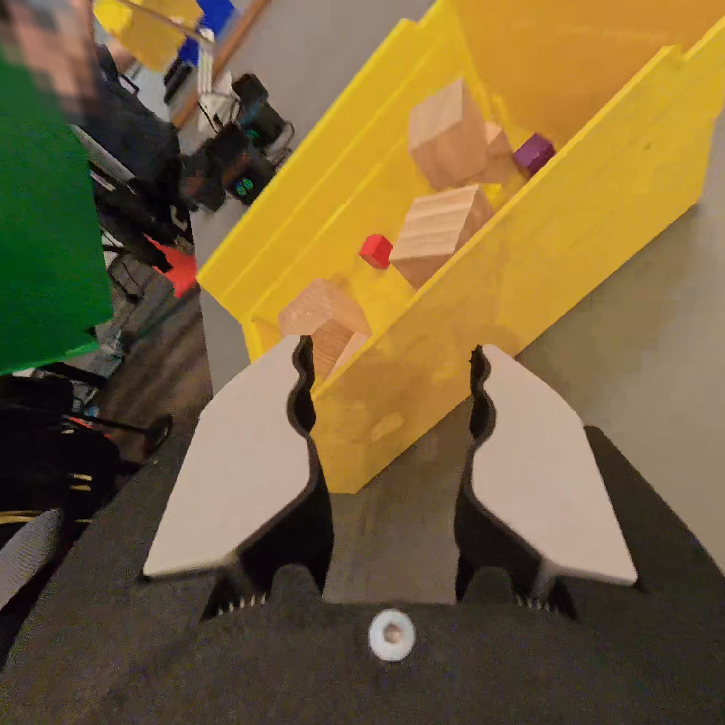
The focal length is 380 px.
the yellow box near <576, 237>-to-small purple cube near <533, 154> depth gap: 8.2 cm
greater camera distance (the small red cube near <376, 251>, pixel <617, 469>): the small red cube near <376, 251>
camera range to pixel <192, 11>: 86.0 cm
far object pixel <543, 307> vs pixel <230, 397>: pixel <543, 307>
camera range to pixel <397, 340>: 16.9 cm
viewer distance to pixel <508, 531>: 6.3 cm
pixel <78, 554> depth value: 6.5 cm
range the small red cube near <376, 251> to the small purple cube near <533, 154>: 13.2 cm
